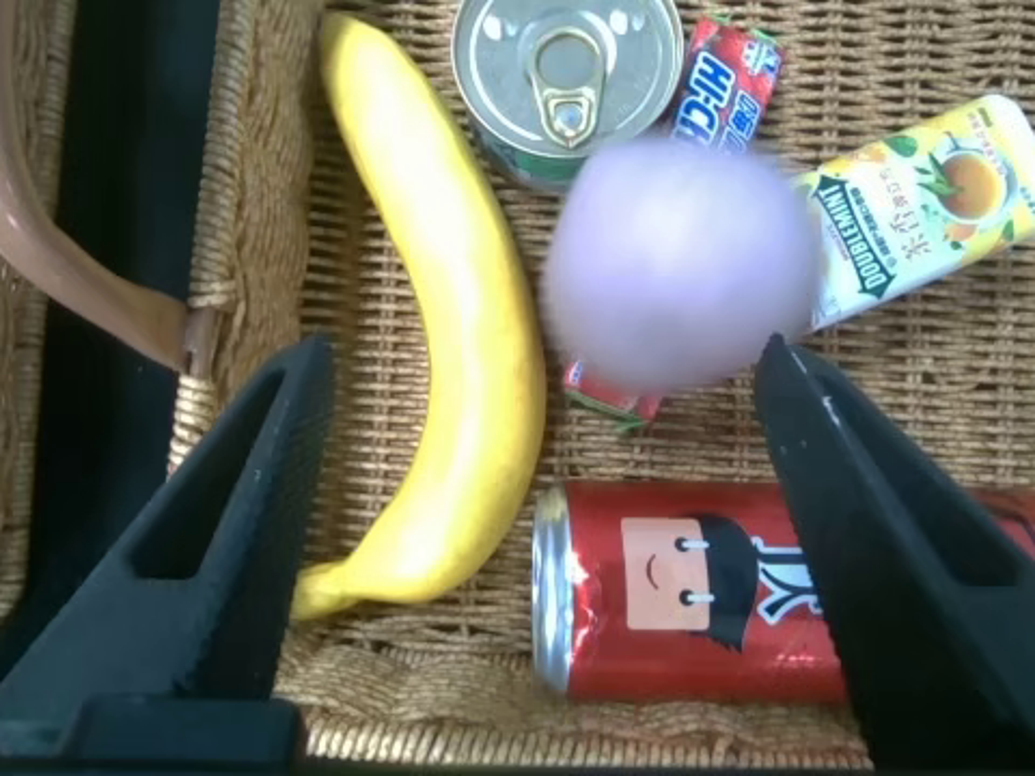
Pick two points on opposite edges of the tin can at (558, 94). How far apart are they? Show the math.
Actual size ≈ 5.3 cm
Opposite edges: (464, 94), (671, 94)
Size in the image = 671 - 464 = 207 px
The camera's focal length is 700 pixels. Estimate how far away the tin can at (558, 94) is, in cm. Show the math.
Depth = focal length * actual size / size in the image = 700 * 5.3 / 207 = 17.9 cm
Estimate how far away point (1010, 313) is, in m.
0.229
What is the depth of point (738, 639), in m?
0.166
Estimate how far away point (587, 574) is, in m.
0.168
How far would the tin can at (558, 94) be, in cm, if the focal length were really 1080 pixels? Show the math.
Depth = focal length * actual size / size in the image = 1080 * 5.3 / 207 = 27.7 cm
